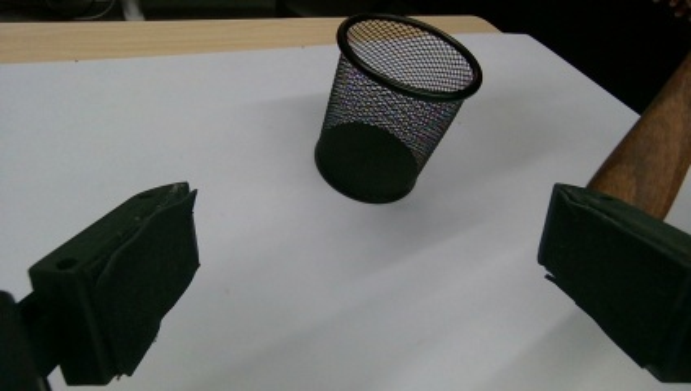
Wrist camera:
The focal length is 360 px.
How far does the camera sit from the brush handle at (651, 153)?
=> 13.9 centimeters.
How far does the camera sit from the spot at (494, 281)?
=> 24.3 centimeters.
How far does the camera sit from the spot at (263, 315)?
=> 19.2 centimeters.
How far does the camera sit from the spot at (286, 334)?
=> 18.8 centimeters.
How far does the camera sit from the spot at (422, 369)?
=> 19.4 centimeters.
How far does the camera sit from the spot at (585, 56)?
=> 62.7 centimeters.
